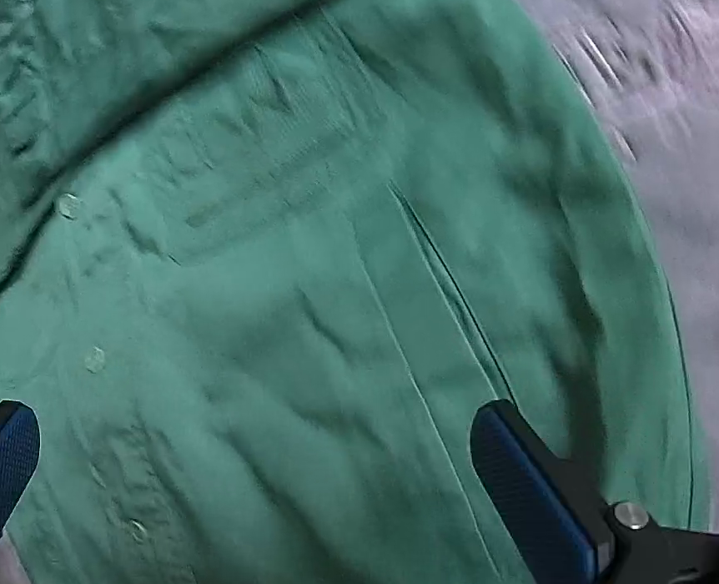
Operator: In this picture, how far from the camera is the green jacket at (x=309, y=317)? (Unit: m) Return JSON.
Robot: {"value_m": 0.201}
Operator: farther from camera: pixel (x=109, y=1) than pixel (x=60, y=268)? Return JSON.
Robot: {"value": false}
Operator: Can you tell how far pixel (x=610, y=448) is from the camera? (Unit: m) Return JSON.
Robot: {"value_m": 0.141}
